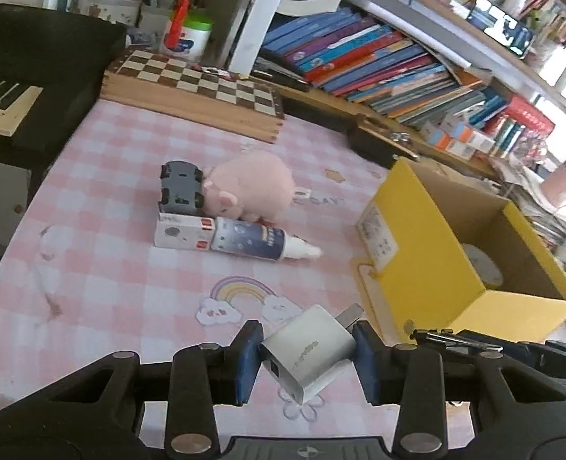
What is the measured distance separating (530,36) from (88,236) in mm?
898

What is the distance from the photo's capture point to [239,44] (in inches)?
24.90

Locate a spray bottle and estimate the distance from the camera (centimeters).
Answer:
(262, 243), 38.7 centimeters

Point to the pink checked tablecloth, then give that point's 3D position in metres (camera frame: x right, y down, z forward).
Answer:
(111, 266), at (-0.154, 0.032, 0.325)

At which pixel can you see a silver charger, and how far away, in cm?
(308, 355), 13.0 cm

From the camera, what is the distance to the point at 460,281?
0.34 meters

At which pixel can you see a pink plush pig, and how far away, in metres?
(252, 190), 0.401 metres

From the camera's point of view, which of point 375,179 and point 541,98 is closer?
point 375,179

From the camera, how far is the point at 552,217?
0.77 m

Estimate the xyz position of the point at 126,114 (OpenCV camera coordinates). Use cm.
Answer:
(-22.6, -16.6, 51.4)

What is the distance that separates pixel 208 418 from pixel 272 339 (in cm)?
6.8

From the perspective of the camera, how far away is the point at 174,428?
0.213ft

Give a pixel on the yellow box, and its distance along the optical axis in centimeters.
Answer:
(430, 250), 38.4 centimeters

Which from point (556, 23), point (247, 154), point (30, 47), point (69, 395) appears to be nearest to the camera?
point (69, 395)

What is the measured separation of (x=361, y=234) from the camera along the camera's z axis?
1.683 feet

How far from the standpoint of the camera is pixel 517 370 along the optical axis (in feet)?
0.26

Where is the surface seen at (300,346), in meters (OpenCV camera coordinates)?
(0.006, 0.041, 0.133)

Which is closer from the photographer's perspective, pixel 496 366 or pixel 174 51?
pixel 496 366

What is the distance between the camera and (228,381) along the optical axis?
0.10 metres

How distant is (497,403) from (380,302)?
1.224 feet

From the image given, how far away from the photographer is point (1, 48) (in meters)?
0.45

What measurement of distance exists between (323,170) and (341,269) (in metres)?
0.22

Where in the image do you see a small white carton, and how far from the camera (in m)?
(184, 232), 0.363 m
